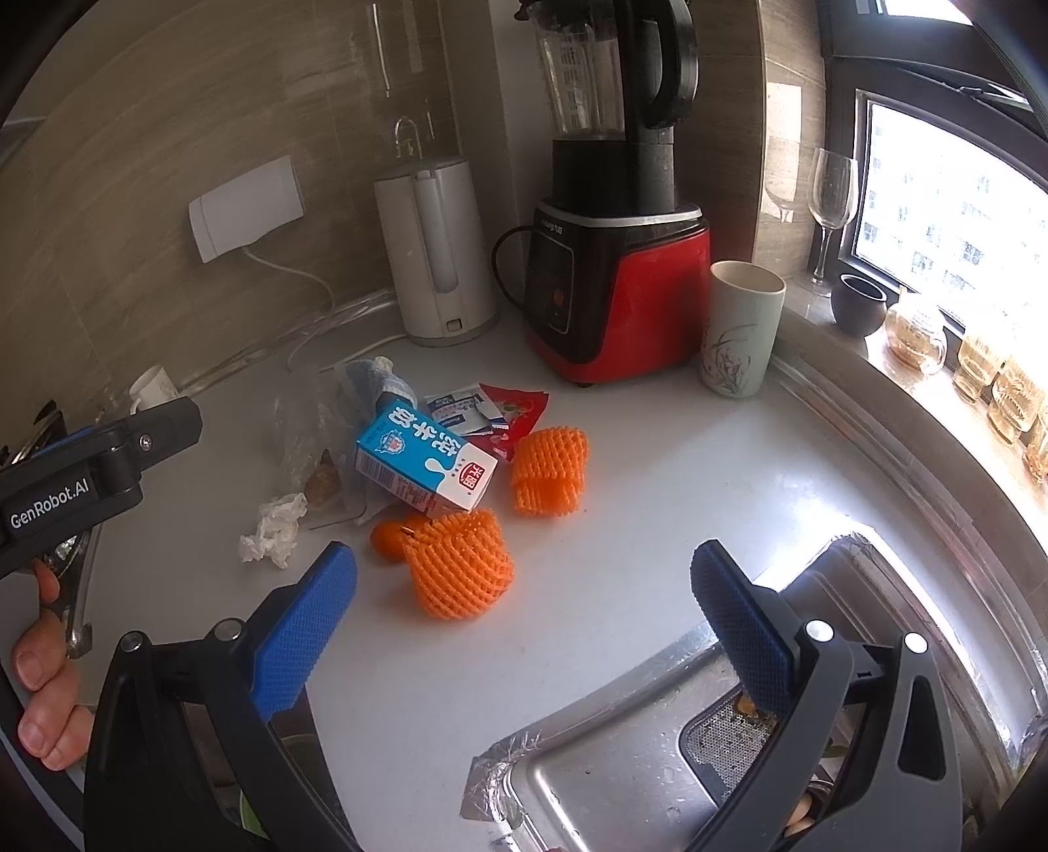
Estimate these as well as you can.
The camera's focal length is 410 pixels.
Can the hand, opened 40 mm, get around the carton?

No

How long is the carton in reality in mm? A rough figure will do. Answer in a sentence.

The real-world length of the carton comes to approximately 112 mm.

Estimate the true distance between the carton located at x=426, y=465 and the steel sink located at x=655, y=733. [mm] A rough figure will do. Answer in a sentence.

The steel sink lies at a distance from the carton of about 265 mm.

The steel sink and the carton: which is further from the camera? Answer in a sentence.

Of the steel sink and the carton, the camera is farther from the carton.

